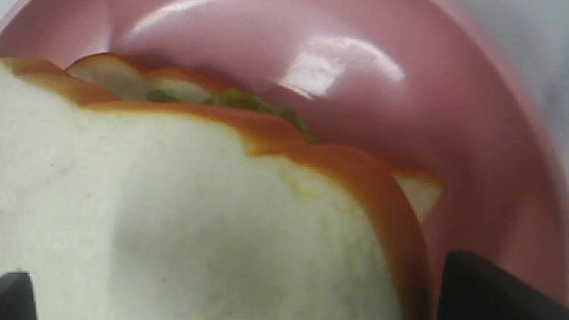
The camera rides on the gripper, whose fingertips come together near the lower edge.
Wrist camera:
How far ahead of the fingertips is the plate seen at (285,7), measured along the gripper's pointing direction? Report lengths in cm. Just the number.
8.4
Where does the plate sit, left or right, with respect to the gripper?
right
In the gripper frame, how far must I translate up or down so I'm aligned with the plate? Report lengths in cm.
up by 5.1
